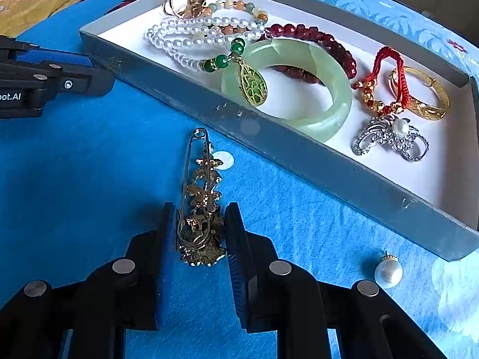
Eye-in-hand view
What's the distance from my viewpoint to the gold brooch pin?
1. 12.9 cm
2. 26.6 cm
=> 1
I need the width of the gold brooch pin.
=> 1.8 cm
